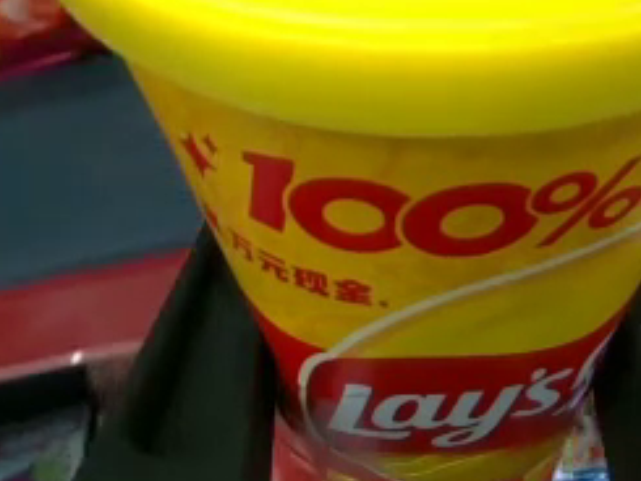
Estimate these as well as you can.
Estimate how far from the lens the spot at pixel (22, 6) is. Report lengths in inches. -> 18.8 inches
Estimate how far from the lens the spot at pixel (51, 450) is. Report lengths in inches. -> 31.8 inches
Estimate how far from the lens the spot at pixel (364, 424) is. Report lengths in inches. -> 3.6 inches
Estimate how far from the lens the spot at pixel (354, 283) is. Report lengths in inches. -> 2.8 inches
